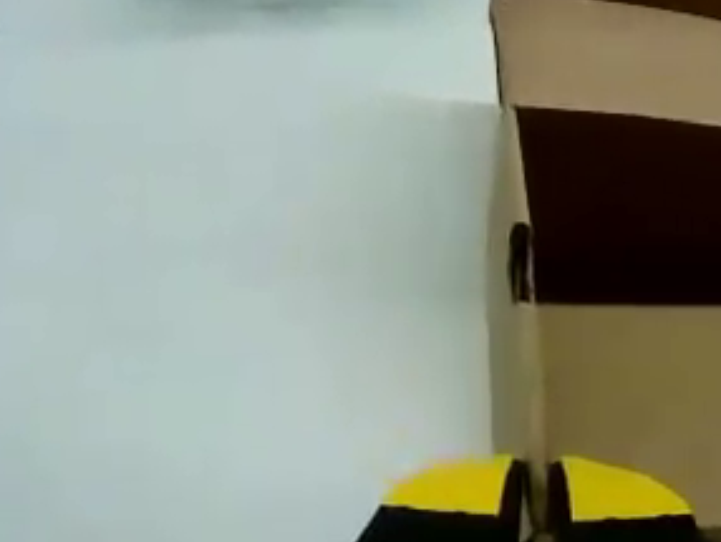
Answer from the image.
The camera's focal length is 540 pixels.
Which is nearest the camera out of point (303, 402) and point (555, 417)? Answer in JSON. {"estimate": "point (555, 417)"}
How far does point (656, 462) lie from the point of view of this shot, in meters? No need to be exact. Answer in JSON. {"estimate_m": 0.17}
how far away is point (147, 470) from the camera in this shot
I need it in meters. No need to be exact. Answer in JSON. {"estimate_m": 0.21}
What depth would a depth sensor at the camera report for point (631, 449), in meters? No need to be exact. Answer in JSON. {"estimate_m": 0.17}
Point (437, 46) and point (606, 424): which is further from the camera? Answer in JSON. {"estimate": "point (437, 46)"}
